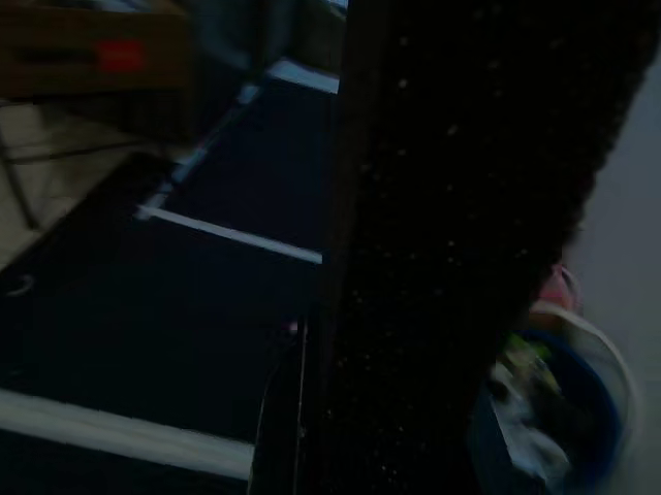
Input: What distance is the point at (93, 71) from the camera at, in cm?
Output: 93.5 cm.
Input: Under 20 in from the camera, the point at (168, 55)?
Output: No.
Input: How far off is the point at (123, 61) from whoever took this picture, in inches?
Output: 37.8 in.
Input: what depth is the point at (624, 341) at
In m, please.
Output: 0.726 m.
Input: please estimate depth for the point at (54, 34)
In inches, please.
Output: 33.7 in.
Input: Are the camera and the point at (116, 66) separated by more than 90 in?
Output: No.
